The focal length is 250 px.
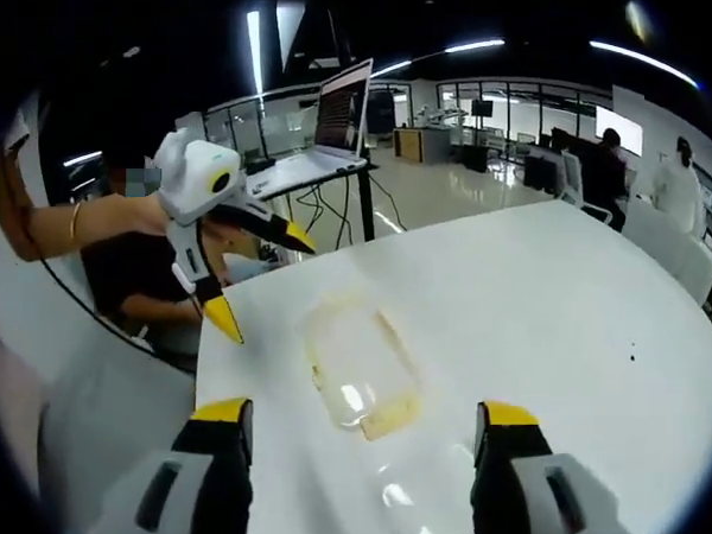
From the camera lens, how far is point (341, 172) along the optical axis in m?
0.508

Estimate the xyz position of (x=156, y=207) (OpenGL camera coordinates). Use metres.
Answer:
(-0.205, 0.065, -0.190)

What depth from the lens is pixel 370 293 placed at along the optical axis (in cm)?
38.1

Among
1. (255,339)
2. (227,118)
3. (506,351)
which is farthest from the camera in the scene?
(227,118)

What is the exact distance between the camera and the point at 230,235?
0.282 meters

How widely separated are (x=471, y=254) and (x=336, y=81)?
1.857ft

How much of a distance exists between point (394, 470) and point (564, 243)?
60.1cm

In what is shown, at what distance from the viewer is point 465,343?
0.279 m

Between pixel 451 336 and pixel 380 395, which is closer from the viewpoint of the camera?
pixel 380 395

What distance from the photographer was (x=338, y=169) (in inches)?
19.79

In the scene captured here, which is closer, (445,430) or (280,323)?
(445,430)

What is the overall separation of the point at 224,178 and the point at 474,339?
33.1 cm

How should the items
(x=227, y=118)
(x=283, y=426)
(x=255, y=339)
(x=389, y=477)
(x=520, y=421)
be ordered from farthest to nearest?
(x=227, y=118) → (x=255, y=339) → (x=283, y=426) → (x=389, y=477) → (x=520, y=421)

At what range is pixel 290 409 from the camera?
23.2 centimetres

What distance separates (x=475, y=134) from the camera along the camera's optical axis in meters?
4.010

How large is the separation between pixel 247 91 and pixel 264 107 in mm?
578

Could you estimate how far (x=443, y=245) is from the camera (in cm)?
48.0

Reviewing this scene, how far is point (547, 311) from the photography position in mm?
296

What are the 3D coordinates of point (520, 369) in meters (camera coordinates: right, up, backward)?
(0.195, -0.119, -0.231)

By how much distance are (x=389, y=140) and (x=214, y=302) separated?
5.874m

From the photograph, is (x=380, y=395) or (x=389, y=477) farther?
(x=380, y=395)

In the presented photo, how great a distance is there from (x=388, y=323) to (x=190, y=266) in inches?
9.75

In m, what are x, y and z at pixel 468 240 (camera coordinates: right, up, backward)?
(0.235, 0.059, -0.488)
